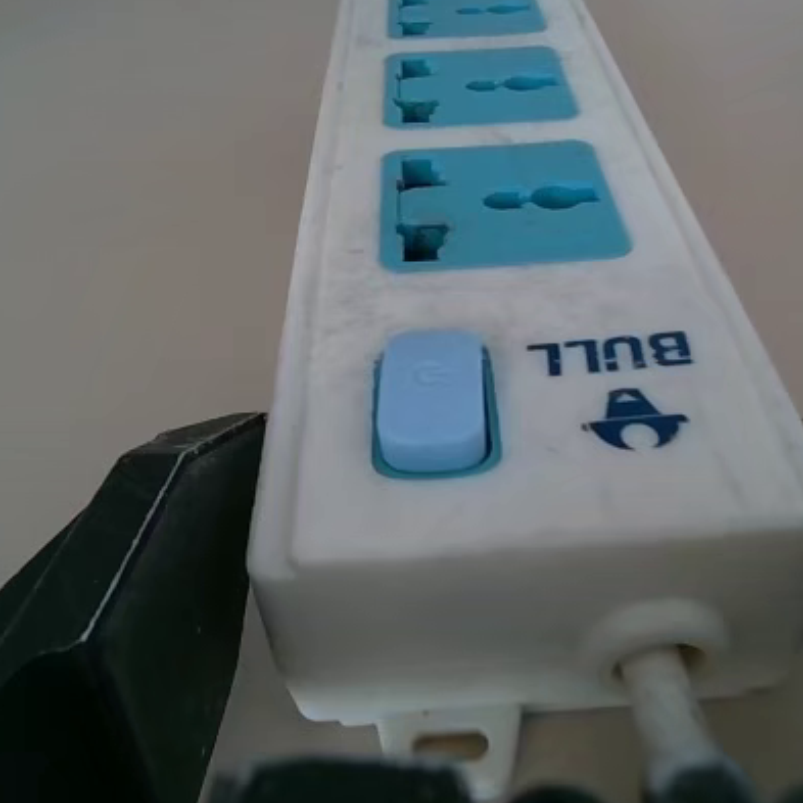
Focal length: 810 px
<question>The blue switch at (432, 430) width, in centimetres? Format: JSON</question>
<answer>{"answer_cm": 1.0}</answer>
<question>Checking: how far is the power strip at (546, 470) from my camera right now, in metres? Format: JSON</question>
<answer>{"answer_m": 0.075}</answer>
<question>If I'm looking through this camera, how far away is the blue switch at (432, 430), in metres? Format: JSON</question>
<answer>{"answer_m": 0.075}</answer>
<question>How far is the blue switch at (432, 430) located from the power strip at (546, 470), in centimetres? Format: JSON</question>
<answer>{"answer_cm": 1.1}</answer>
